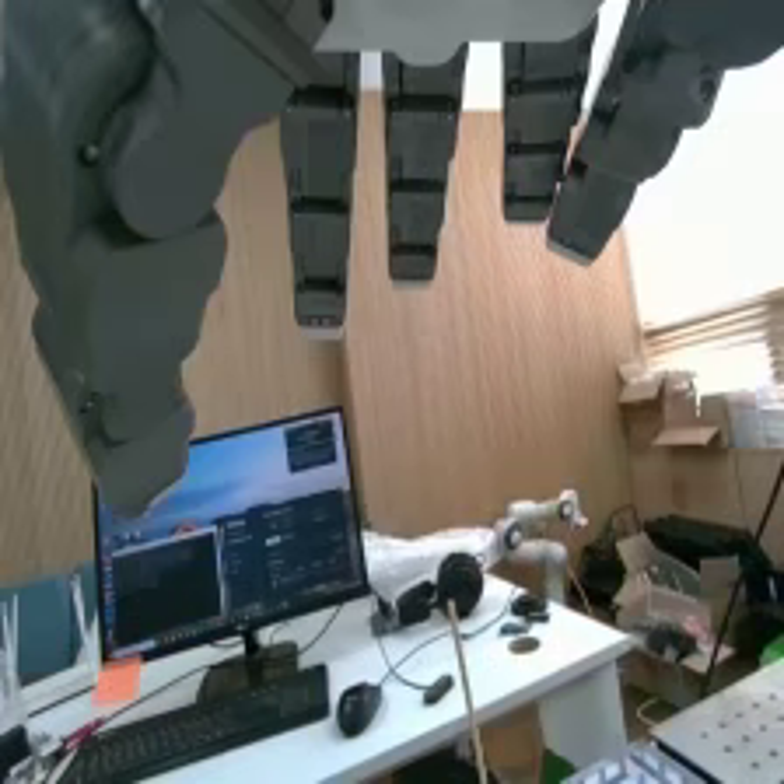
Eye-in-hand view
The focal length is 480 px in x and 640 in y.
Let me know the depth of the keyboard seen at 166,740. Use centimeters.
81.3 centimeters
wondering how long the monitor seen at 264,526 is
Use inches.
21.0 inches
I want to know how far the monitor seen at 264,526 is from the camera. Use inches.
41.0 inches
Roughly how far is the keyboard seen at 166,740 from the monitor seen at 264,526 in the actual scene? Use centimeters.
33.9 centimeters
